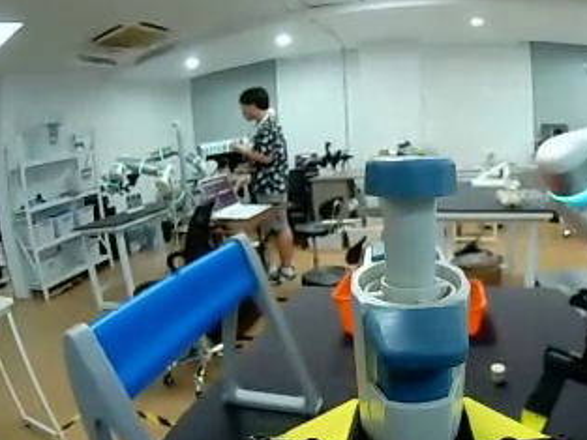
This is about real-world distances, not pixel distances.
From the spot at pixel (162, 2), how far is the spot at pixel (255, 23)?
Roughly 1.22 meters.
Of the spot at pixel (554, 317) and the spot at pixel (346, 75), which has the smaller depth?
The spot at pixel (554, 317).
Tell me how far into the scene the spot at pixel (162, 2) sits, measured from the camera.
Roughly 3.15 meters.
